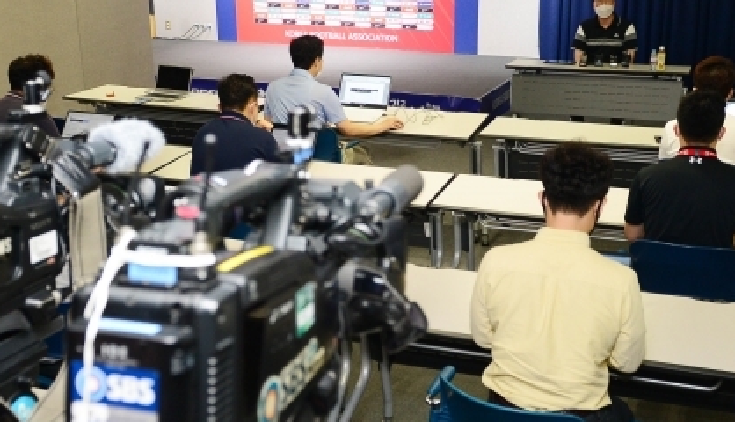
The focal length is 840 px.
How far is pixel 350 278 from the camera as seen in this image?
1137 mm

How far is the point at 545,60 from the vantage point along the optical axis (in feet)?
26.6

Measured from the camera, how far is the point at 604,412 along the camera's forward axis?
6.88 feet

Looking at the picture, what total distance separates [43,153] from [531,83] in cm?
643

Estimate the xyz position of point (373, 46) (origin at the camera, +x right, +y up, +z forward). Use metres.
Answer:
(0.08, 1.85, 9.53)

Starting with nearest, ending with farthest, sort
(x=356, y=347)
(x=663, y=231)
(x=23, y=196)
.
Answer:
(x=23, y=196), (x=663, y=231), (x=356, y=347)

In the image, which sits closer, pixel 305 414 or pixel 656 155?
pixel 305 414

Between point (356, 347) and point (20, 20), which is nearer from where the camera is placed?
point (356, 347)

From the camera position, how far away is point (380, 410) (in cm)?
335

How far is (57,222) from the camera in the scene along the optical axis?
1.53 m

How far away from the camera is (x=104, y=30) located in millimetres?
8285

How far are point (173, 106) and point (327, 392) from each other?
17.7 ft

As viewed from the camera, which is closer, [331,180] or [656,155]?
[331,180]

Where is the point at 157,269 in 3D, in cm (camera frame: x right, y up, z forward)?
(-22, -6, 90)

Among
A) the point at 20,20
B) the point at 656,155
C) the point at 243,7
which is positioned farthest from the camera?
the point at 243,7

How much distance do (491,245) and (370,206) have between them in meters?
4.17

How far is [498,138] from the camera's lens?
5119mm

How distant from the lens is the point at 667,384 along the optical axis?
233 centimetres

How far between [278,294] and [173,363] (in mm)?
152

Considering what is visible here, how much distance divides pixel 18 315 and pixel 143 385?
0.75 meters

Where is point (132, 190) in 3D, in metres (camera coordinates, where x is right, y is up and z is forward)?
(-0.32, 0.03, 1.20)

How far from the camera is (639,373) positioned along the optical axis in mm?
2341

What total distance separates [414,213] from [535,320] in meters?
2.08
